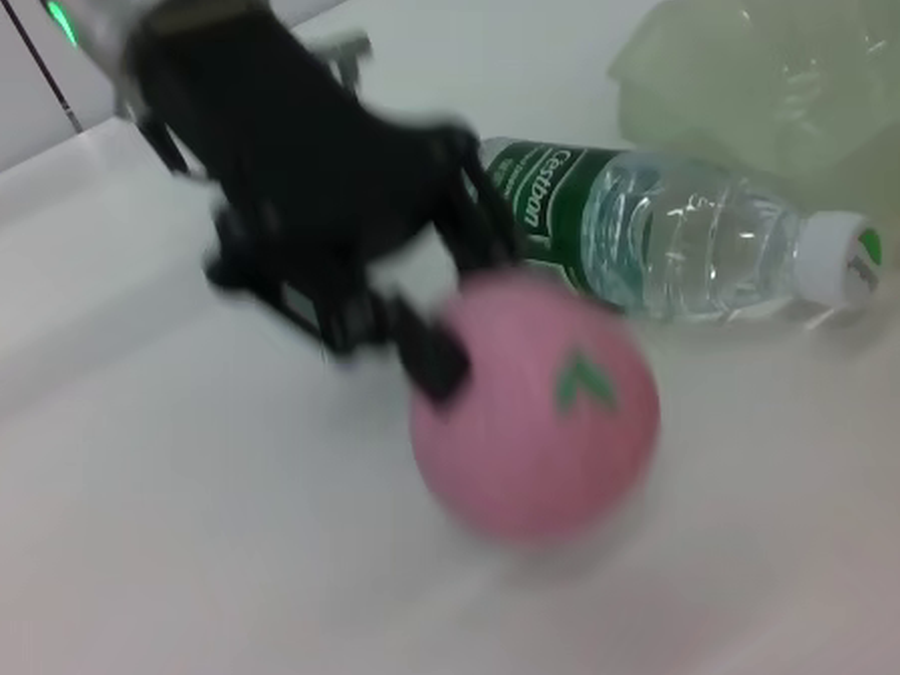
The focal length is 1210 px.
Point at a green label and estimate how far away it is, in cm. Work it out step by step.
Position in the image: (543, 181)
Edges: (533, 263), (557, 145)
Size in pixels = √((557 − 533)² + (263 − 145)²) = 120 px
True size ≈ 4.9 cm
Distance = focal length × true size ÷ size in pixels = 1210 × 4.9 ÷ 120 = 49.4 cm
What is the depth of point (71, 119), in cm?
87.2
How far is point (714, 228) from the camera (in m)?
0.43
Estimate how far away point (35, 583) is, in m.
0.46
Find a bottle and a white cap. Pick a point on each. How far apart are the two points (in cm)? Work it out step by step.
Bottle: pixel (659, 234), depth ≈ 44.0 cm
White cap: pixel (838, 244), depth ≈ 40.3 cm
Gap in the image plane ≈ 5.3 cm
Depth gap = 44.0 − 40.3 = 3.7 cm
Distance = √(gap in the image plane² + depth gap²) = √(5.3² + 3.7²) = 6.5 cm
